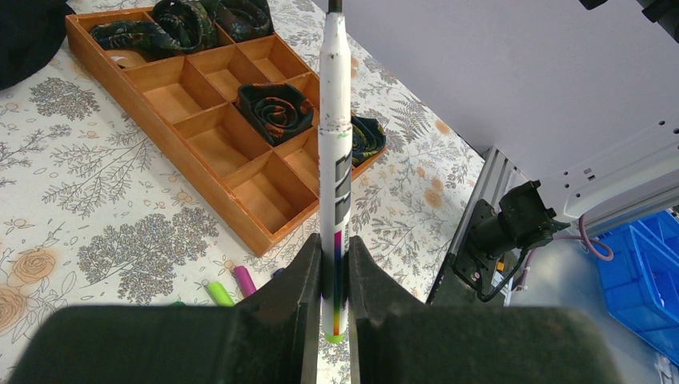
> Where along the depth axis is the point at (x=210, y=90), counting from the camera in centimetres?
Its depth is about 44 centimetres.
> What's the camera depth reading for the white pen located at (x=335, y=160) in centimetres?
Somewhere near 10 centimetres.
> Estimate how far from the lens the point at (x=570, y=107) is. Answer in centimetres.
70 centimetres from the camera.
